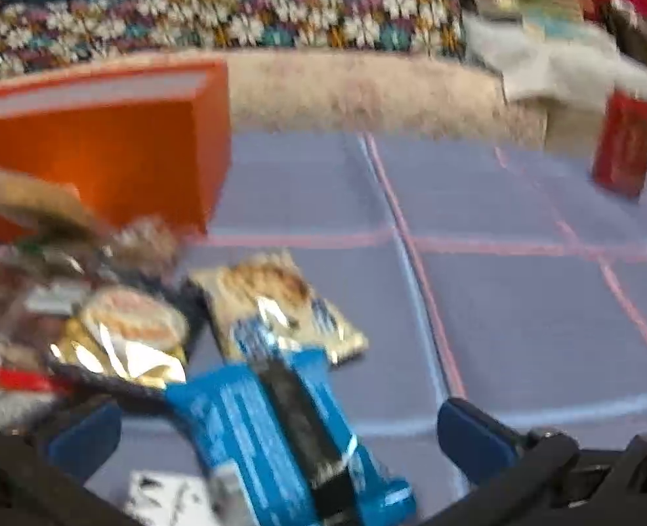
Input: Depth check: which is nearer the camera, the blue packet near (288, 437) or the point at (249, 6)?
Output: The blue packet near (288, 437) is closer to the camera.
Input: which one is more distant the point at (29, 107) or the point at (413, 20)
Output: Probably the point at (413, 20).
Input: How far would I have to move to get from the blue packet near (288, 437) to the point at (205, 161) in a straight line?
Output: Best guess: 0.233 m.
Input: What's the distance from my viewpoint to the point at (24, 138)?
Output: 0.283 m or so.
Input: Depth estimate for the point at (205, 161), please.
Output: It's roughly 0.337 m from the lens.
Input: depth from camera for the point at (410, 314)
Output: About 0.267 m from the camera.
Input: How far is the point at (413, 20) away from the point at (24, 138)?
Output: roughly 1.202 m
